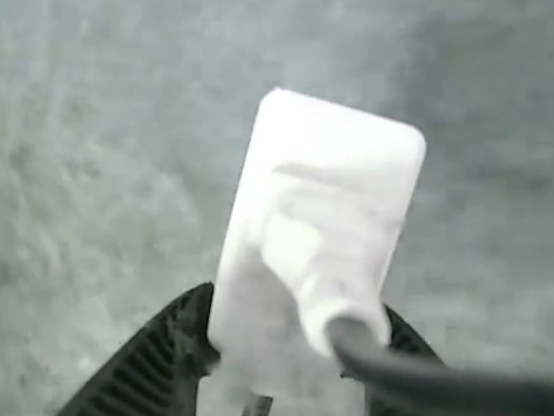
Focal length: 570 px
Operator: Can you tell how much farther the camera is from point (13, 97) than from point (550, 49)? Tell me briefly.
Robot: Point (13, 97) sits 2.9 cm further back.
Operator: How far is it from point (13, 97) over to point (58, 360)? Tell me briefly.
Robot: That's roughly 9.5 cm.
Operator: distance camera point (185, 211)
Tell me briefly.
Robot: It's 19.9 cm away.
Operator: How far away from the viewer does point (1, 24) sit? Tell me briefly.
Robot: 19.3 cm or so.
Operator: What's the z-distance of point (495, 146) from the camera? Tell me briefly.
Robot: Looks like 17.9 cm.
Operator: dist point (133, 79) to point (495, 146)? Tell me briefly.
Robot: That's roughly 11.9 cm.
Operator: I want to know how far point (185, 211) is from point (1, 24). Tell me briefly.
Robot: Around 8.4 cm, point to point.
